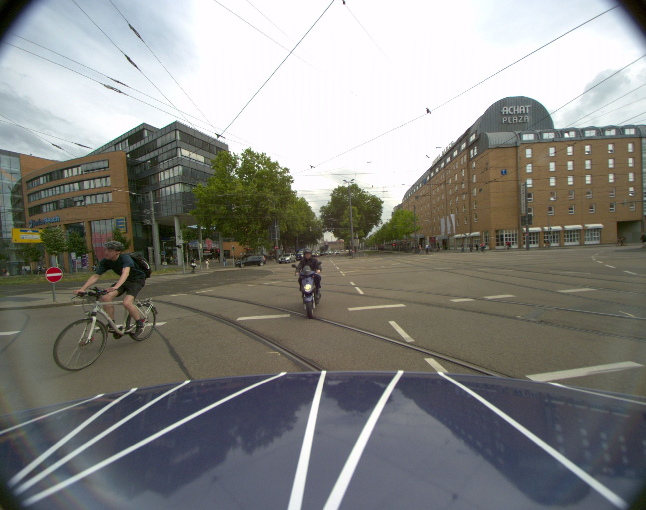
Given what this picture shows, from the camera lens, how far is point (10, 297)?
44.1ft

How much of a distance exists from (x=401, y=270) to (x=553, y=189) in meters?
47.6

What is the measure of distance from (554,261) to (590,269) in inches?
253

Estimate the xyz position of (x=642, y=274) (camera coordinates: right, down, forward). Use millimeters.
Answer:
(13969, 733, 9953)

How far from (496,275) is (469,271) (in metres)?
2.30

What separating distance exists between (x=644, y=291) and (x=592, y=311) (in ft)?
13.0

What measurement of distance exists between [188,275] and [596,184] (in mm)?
69963

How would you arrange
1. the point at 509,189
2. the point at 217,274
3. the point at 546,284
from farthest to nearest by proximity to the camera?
the point at 509,189 > the point at 217,274 > the point at 546,284

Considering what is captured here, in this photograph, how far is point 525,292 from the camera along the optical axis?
308 inches

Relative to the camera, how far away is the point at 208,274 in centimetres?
2272

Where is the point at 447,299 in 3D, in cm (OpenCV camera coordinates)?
(402, 136, 736)

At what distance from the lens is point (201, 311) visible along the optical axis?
724cm

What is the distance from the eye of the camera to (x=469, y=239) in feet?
170

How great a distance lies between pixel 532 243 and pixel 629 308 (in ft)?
164

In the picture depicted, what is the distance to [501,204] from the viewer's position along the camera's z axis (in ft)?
141

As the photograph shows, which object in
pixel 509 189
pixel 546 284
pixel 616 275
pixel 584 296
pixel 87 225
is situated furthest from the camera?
pixel 87 225

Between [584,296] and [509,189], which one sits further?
[509,189]

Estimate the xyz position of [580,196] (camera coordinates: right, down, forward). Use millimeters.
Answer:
(48611, -11612, 43047)

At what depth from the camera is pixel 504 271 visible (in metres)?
13.7

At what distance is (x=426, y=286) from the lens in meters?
9.80

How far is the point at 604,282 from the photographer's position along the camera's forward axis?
867 centimetres

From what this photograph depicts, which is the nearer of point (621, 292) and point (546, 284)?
point (621, 292)

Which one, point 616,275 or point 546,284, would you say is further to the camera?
point 616,275
